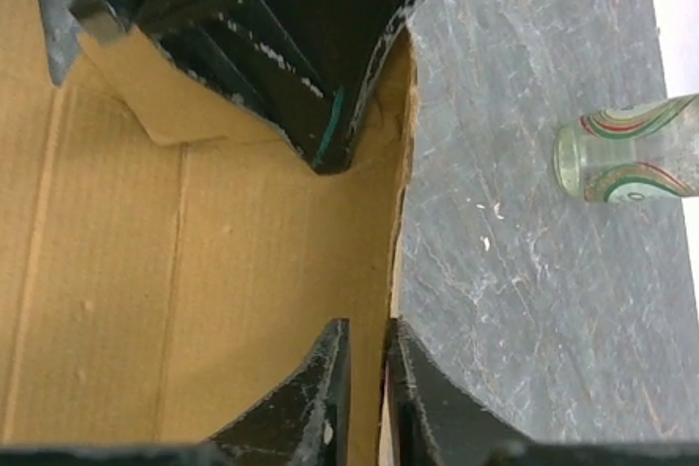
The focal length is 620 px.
What is the Euclidean distance from the gripper fingertips to the cardboard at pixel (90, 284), in cm? Digits only.
=> 11.1
